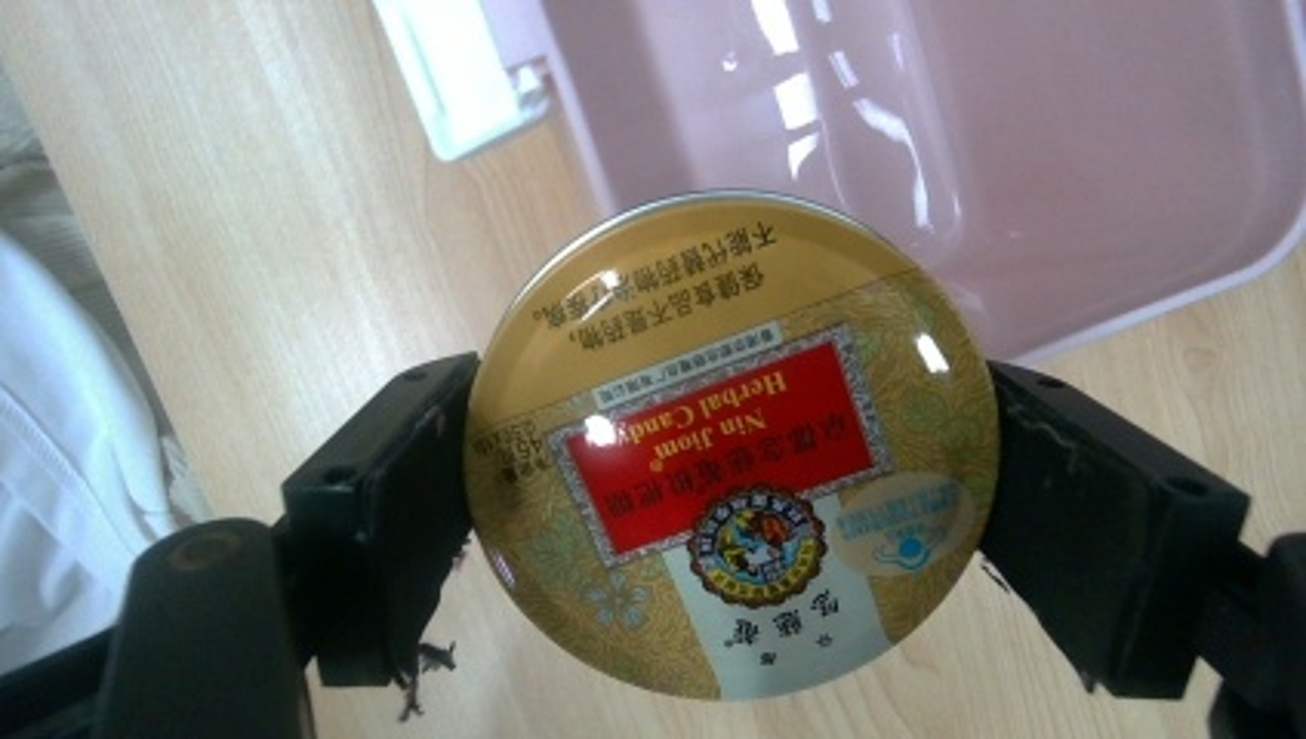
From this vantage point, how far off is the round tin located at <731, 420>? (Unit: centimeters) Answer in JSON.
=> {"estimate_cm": 8}
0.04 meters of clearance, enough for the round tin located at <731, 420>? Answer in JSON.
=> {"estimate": false}
